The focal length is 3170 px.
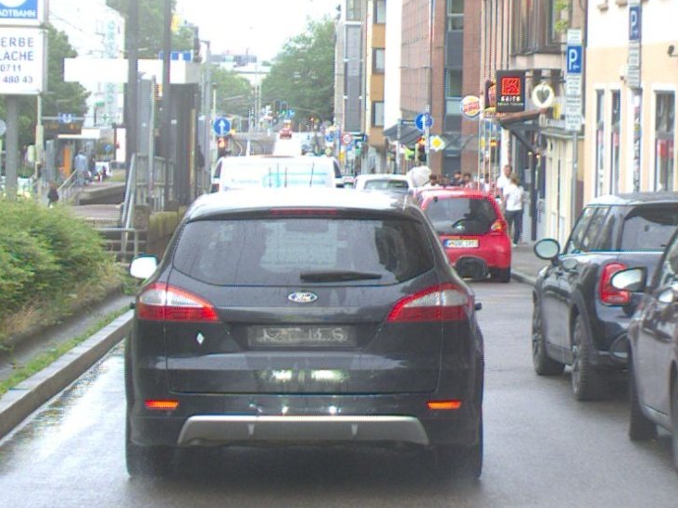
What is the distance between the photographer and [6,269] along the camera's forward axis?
914 inches

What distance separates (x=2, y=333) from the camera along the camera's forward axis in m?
23.7

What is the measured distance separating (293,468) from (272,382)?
422 mm

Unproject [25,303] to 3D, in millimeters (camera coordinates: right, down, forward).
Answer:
(-2530, 392, 25626)

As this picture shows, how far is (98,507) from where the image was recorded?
49.4 feet

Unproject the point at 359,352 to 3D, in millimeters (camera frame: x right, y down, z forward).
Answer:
(96, 457, 14845)

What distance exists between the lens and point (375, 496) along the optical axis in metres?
15.8

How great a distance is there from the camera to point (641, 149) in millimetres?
56141

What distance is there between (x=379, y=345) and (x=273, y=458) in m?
0.90

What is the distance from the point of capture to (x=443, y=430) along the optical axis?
14872mm

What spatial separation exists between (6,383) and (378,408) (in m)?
7.59

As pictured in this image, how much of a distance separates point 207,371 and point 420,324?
104 cm

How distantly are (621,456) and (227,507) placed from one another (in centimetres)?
380

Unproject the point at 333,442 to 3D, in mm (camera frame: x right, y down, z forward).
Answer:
(-22, 873, 14792)

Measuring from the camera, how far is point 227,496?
50.5 ft

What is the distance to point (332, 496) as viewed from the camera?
1582 cm

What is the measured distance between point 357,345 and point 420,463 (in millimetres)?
956

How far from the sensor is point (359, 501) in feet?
51.1
